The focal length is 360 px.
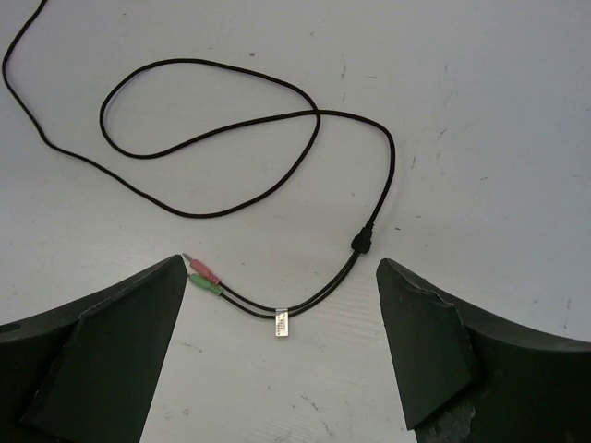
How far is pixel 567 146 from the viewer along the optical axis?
0.321 meters

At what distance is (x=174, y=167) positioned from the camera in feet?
1.249

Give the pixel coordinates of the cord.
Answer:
(392,161)

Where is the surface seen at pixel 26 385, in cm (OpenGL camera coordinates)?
(-4.7, -2.8, -6.2)

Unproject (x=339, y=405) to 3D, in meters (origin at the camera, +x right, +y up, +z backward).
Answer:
(0.034, -0.138, -0.278)

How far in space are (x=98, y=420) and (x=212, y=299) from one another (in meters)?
0.241

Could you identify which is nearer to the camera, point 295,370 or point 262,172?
point 295,370

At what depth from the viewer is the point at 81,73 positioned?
456 mm

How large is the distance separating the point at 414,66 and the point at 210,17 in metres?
0.264

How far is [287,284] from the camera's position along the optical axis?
0.318m

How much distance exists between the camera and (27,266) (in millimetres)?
367

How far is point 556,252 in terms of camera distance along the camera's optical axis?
291 millimetres

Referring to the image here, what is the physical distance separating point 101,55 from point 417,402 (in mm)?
533

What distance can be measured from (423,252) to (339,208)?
3.29 inches

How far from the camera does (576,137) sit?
12.73 inches

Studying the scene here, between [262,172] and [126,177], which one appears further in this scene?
[126,177]

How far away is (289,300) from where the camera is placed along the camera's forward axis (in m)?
0.312
